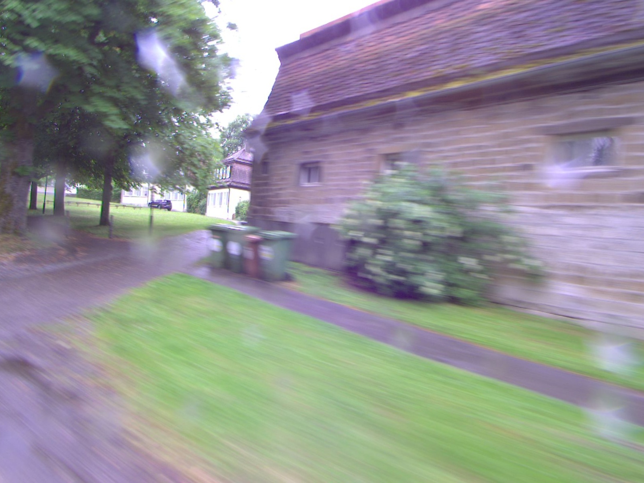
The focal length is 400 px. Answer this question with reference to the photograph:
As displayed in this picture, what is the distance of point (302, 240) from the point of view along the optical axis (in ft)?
36.4

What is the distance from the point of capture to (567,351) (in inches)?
207

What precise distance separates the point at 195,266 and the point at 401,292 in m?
5.41

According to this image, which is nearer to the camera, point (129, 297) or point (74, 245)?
point (129, 297)

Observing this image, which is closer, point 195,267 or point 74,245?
point 195,267

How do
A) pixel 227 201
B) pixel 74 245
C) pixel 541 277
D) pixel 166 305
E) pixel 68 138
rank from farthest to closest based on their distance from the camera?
1. pixel 227 201
2. pixel 68 138
3. pixel 74 245
4. pixel 541 277
5. pixel 166 305

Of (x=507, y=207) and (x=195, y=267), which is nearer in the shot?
(x=507, y=207)

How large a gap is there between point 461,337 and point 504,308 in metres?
2.52

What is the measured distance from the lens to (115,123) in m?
9.76

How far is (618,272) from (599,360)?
92.9 inches

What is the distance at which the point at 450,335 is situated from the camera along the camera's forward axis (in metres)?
5.67

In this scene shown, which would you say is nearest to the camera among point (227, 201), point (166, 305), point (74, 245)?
point (166, 305)

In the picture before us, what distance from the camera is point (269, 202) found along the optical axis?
13526mm

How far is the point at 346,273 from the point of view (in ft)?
32.0

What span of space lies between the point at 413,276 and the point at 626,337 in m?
3.54

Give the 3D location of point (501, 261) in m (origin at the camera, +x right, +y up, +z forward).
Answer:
(3.59, -0.38, 7.92)

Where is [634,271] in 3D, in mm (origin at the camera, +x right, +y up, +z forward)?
(5099, -467, 6407)

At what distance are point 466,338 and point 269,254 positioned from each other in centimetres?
444

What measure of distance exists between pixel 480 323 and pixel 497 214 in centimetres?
198

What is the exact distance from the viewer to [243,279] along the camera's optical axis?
9.03m

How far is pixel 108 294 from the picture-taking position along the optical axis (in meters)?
7.09

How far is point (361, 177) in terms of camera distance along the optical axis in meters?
10.6

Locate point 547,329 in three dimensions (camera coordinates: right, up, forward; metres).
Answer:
(3.57, -1.35, 6.22)
